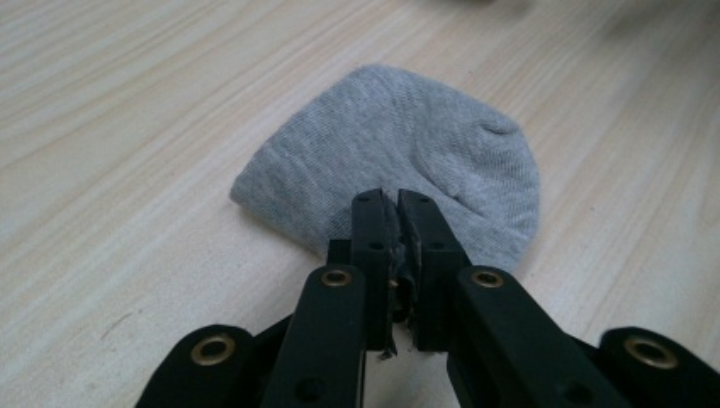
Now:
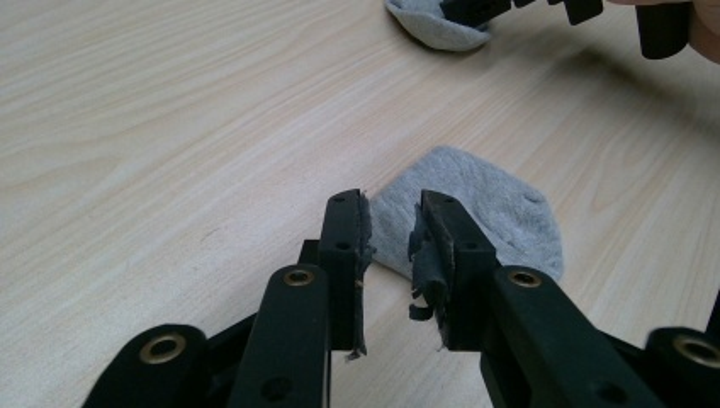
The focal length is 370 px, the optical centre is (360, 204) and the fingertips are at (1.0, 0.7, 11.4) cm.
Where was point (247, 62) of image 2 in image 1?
[181, 43]
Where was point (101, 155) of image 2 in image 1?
out of view
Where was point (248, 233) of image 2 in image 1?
[174, 318]
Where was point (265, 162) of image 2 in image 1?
[202, 197]
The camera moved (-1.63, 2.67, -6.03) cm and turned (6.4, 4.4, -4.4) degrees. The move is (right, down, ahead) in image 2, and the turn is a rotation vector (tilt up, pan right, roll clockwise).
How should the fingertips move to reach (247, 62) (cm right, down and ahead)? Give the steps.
Same point in image 1: (181, 43)
Lens distortion: small
Corrected for the turn = (181, 43) rotated by (-6.4, -4.4, 4.4) degrees = (165, 71)
Parallax in x = 165 - 247 = -82 px
Pixels from centre = 165 - 360 = -195 px
Depth = (focal length × move right - pixels from centre × move ahead) / parallax = (370 × (-1.63) - (-195) × (-6.03)) / (-82) = (-603.1 - 1175.85) / (-82) = -1778.95 / (-82) = 21.7 cm
Right of the camera = (x - centre x) × depth / focal length = (247 - 360) × 21.7 / 370 = -6.6 cm
Down from the camera = (y - centre y) × depth / focal length = (62 - 204) × 21.7 / 370 = -8.3 cm
Offset = (right, down, depth) - fingertips = (-6.6, -8.3, 21.7) - (1.0, 0.7, 11.4) = (-7.6, -9.0, 10.3) cm
If I closed now, would that point be between the fingertips? no
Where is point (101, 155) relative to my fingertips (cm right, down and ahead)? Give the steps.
Same point in image 1: out of view, so can't triangulate
Depth ≈ 16.6 cm
Right of the camera ≈ -11.8 cm
Down from the camera ≈ -2.2 cm
Offset = (right, down, depth) - fingertips = (-11.8, -2.2, 16.6) - (1.0, 0.7, 11.4) = (-12.8, -2.9, 5.2) cm
If I closed now, would that point be between the fingertips? no
